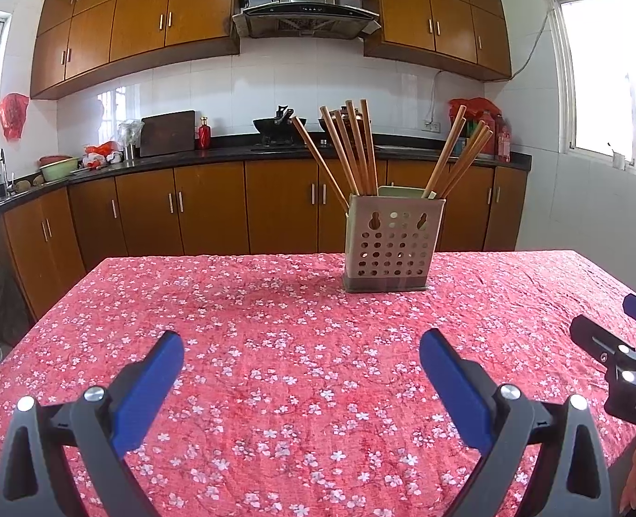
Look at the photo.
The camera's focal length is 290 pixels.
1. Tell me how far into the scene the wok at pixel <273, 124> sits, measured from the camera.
approx. 57.4 in
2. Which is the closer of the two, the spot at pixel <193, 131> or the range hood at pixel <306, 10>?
the range hood at pixel <306, 10>
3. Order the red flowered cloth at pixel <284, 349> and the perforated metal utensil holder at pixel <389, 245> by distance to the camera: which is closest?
the red flowered cloth
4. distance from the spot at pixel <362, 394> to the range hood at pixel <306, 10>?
approx. 69.8 in
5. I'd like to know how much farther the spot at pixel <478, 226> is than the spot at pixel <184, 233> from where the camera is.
approx. 10.5 in
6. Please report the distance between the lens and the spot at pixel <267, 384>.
approx. 9.9 in
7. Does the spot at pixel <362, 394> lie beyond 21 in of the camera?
no
